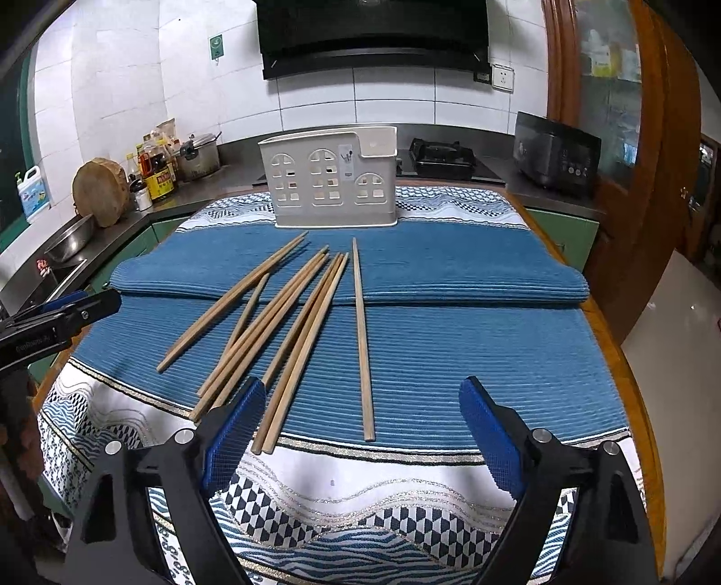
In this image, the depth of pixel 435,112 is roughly 90.0 centimeters.
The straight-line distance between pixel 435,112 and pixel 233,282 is 107.4 centimeters.
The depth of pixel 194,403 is 19.8 centimeters.
